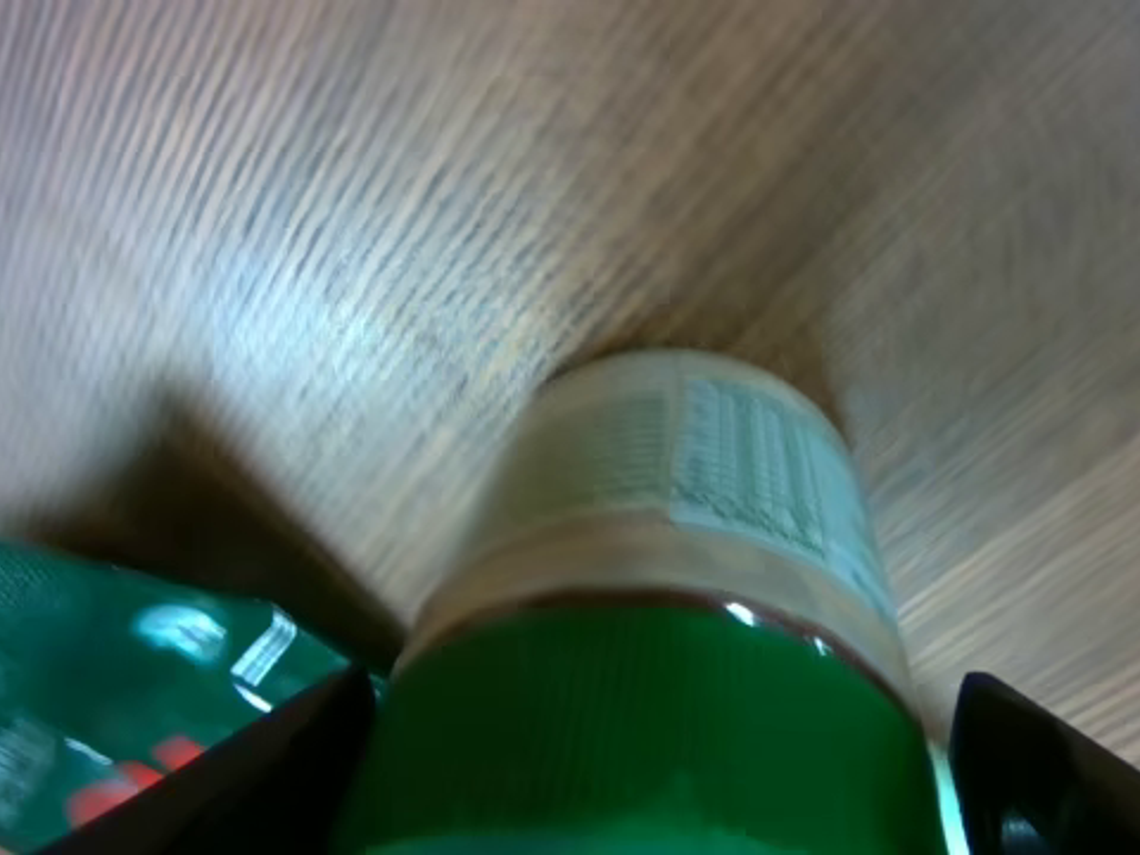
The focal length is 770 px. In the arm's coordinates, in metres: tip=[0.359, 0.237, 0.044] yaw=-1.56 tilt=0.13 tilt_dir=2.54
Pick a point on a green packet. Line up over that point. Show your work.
Green packet: at (91, 668)
Spot straight below the gripper: (685, 462)
Gap right in the picture ≈ -0.123 m
Gap up in the picture ≈ -0.046 m
Picture right, in the arm's axes = (cos(yaw), sin(yaw)) = (cos(-1.56), sin(-1.56)) = (0.011, -1.000)
Picture up, in the arm's axes = (-sin(yaw), cos(yaw)) = (1.000, 0.011)
Move = gap right × picture right + gap up × picture up = -0.123 × (0.011, -1.000) + (-0.046) × (1.000, 0.011) = (-0.047, 0.122) m
New position = tip + move = (0.359, 0.237) + (-0.047, 0.122) = (0.312, 0.359) m
Length of the move = √((-0.047)² + 0.122²) = 0.131 m
Lined up to begin with (within 0.02 m)? 0.131 ≥ 0.02, so no
